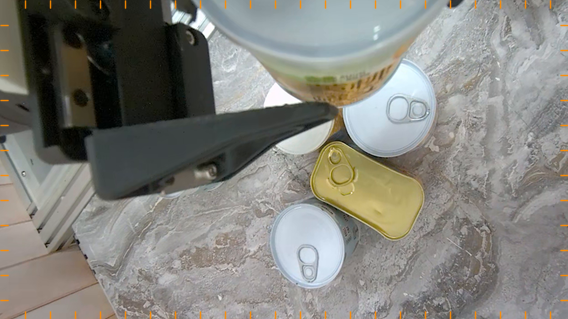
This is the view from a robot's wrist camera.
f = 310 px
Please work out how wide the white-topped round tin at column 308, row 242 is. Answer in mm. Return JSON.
{"estimate_mm": 76}

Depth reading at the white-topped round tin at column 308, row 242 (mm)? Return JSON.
{"estimate_mm": 286}

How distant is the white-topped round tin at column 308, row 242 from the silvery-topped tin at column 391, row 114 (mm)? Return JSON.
{"estimate_mm": 131}

